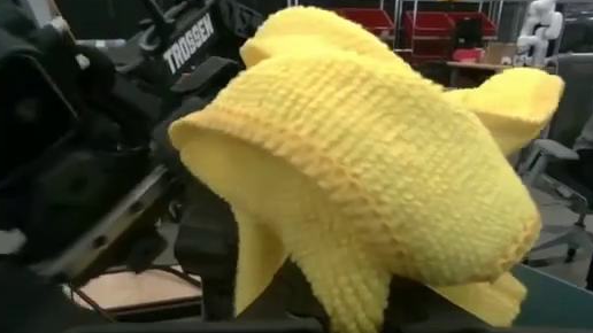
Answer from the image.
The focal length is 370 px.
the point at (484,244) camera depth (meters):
0.073
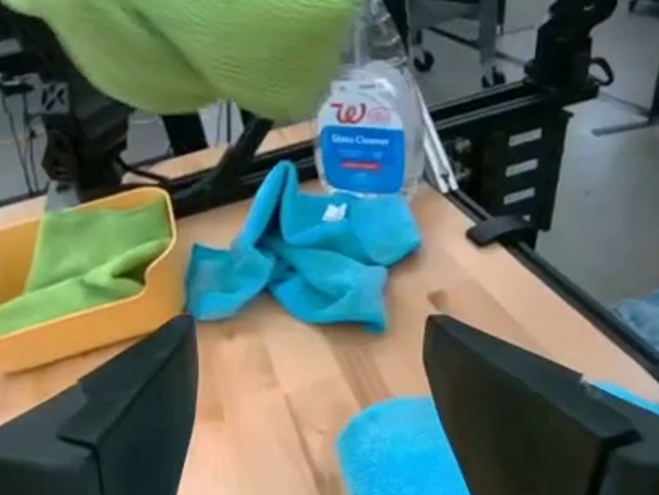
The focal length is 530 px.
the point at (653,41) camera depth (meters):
3.281
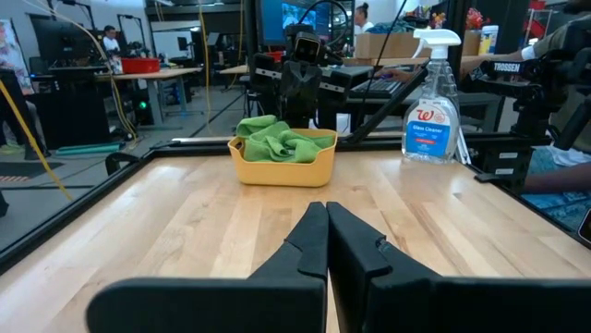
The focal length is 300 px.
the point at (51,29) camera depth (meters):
3.590
